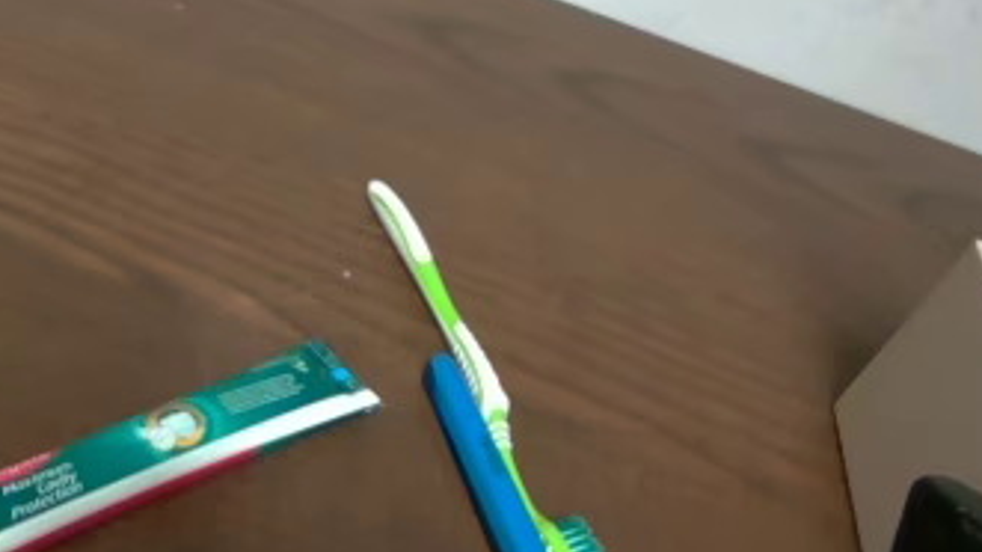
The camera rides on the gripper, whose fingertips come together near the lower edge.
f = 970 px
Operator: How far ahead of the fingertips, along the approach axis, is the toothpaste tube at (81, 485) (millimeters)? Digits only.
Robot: 110
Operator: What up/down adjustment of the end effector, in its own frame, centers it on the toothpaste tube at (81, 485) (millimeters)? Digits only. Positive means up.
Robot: -97
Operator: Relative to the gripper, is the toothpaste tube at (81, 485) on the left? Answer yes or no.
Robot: yes
